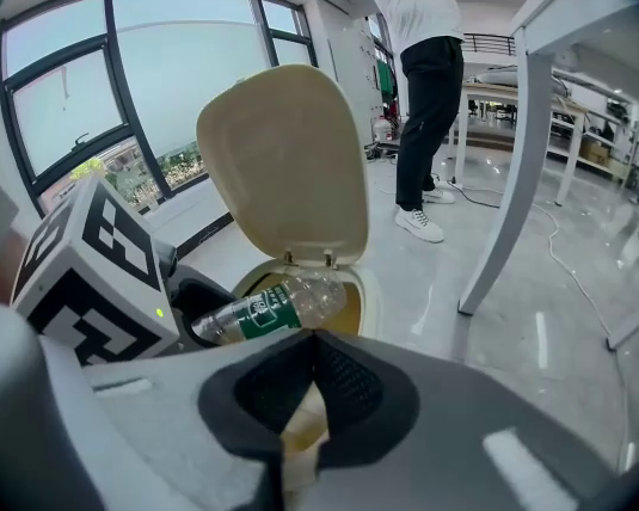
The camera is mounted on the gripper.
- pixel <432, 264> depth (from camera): 71.1cm.
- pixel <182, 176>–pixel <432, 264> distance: 192.2cm.
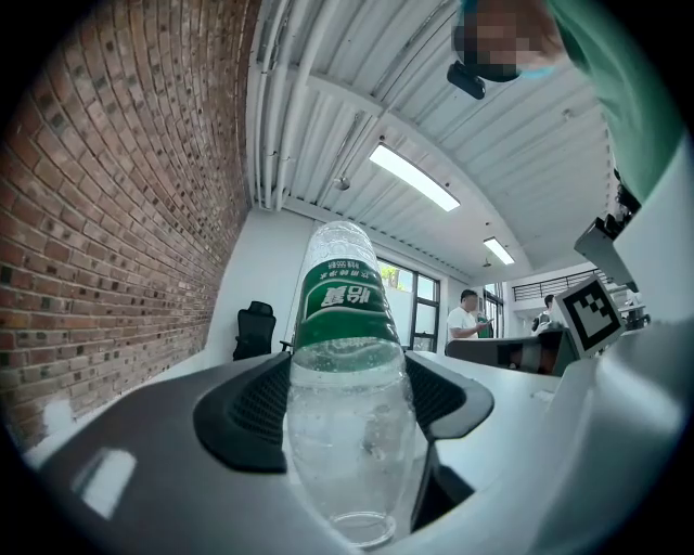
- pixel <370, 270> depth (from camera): 9.4cm.
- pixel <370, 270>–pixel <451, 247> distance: 378.9cm.
